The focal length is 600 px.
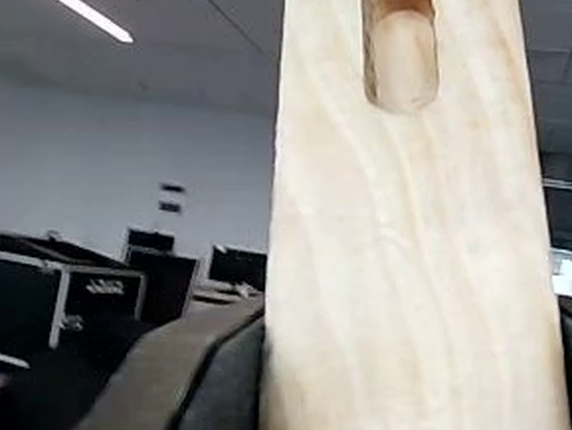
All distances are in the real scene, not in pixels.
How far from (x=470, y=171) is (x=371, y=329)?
0.028 meters

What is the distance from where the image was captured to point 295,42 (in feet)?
0.334

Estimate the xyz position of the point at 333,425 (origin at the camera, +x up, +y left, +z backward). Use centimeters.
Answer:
(-2.7, -0.6, -7.4)

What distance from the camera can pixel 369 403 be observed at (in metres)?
0.075

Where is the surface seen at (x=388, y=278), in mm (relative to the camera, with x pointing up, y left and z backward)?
(-9, -14, -81)

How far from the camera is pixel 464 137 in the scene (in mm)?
88

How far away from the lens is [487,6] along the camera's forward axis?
9.7 cm

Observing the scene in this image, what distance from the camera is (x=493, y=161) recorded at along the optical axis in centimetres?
8.6

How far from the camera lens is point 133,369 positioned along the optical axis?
0.074m

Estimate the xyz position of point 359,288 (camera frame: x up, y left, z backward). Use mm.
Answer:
(-10, -10, -82)

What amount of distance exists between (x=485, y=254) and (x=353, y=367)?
24 mm

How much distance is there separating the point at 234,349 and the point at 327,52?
0.051 meters

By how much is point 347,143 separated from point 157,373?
0.140 feet

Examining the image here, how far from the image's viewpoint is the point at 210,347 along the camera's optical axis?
0.240 feet

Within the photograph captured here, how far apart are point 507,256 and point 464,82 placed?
0.097 feet

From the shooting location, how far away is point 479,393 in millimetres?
72

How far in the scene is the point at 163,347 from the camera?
0.253ft
